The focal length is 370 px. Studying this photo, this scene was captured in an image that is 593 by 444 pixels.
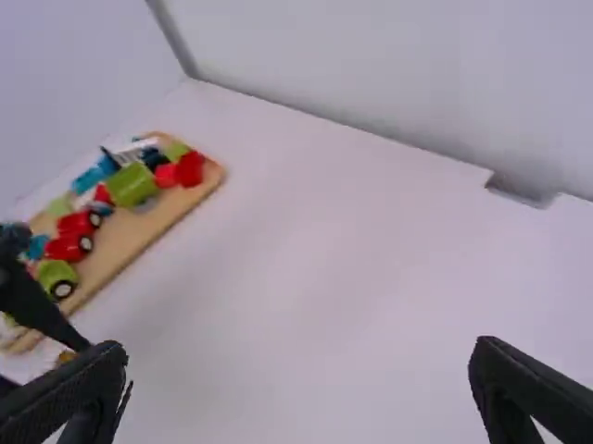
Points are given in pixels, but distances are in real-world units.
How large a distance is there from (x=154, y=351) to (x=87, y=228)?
0.257m

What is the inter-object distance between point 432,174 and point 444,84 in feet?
0.343

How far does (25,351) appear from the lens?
0.452 meters

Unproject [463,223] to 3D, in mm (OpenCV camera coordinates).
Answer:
(178, -3, 389)

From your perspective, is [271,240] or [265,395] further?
[271,240]

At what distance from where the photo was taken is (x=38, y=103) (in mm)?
684

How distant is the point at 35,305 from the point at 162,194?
40.4 centimetres

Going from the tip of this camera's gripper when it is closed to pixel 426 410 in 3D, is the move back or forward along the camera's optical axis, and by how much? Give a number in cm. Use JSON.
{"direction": "forward", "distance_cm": 19.3}

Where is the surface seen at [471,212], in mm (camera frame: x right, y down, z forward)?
(190, -15, 396)

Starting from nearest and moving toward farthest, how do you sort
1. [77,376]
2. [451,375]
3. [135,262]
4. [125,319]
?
[77,376] → [451,375] → [125,319] → [135,262]

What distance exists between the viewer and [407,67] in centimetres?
44.0

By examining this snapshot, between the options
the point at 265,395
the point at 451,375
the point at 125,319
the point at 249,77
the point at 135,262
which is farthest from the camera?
the point at 249,77

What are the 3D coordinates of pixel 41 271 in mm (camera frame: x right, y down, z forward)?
(-354, 62, 497)

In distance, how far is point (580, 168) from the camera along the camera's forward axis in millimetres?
372

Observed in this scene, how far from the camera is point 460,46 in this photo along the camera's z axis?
1.235 feet

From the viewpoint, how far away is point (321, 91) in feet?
1.924

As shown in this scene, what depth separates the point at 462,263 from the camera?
0.360 meters

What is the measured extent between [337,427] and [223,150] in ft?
1.513

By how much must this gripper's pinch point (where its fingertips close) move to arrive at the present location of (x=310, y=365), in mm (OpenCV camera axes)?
(12, 95, 243)

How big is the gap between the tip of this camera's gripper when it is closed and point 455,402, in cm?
25.1

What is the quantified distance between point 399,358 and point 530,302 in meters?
0.126

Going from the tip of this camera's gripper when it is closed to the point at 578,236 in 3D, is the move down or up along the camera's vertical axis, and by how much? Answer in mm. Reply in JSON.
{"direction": "up", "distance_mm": 25}

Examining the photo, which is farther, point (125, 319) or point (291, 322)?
point (125, 319)

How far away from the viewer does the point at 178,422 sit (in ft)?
1.116

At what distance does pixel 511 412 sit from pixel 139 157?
2.182 feet

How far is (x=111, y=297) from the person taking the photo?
1.543 feet
